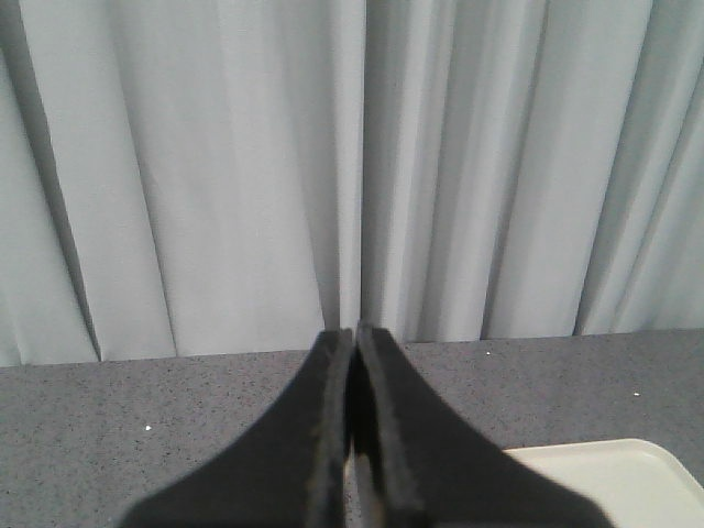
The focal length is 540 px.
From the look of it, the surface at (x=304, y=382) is 9.4 cm from the camera.
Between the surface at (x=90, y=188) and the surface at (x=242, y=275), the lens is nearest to the surface at (x=90, y=188).
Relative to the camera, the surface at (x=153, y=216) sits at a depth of 61.4 cm.
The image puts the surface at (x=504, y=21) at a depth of 58.4 cm.
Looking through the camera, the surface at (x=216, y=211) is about 61.9 cm away.
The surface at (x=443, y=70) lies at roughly 60.4 cm from the camera.
